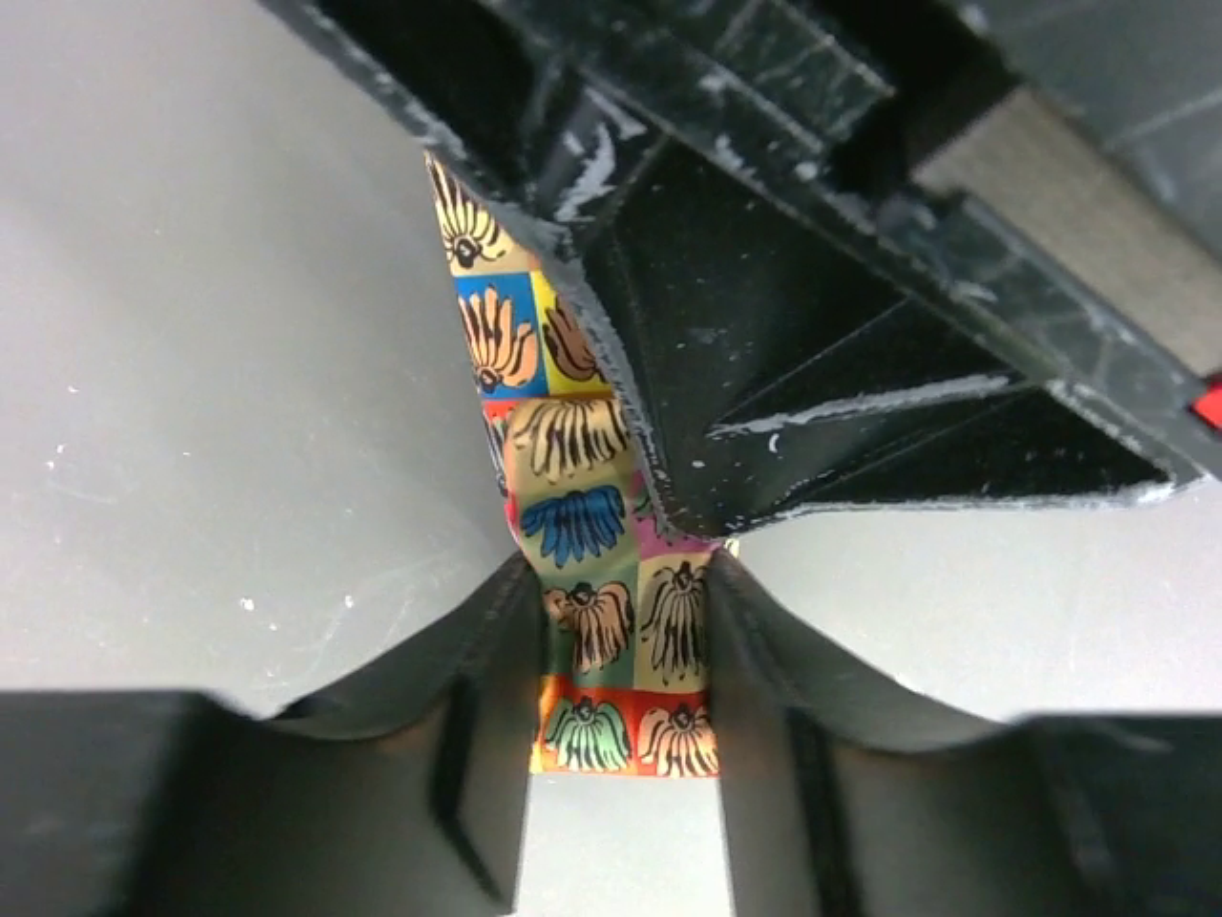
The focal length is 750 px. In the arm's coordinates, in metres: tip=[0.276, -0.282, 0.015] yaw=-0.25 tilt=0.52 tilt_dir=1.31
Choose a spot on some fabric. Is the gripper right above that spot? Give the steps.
Fabric: pixel (621, 692)
Spot straight below the gripper: (625, 555)
Offset right in the image ≈ -0.001 m
Offset up in the image ≈ -0.015 m
Image right, in the arm's axes = (cos(yaw), sin(yaw)) = (cos(-0.25), sin(-0.25)) = (0.969, -0.247)
Image up, in the arm's axes = (-sin(yaw), cos(yaw)) = (0.247, 0.969)
Move = offset right × image right + offset up × image up = -0.001 × (0.969, -0.247) + (-0.015) × (0.247, 0.969) = (-0.005, -0.014) m
Target = tip + move = (0.276, -0.282) + (-0.005, -0.014) = (0.271, -0.296) m
Distance to move = √((-0.005)² + (-0.014)²) = 0.015 m
Lined up (within 0.02 m)? 0.015 < 0.02, so yes
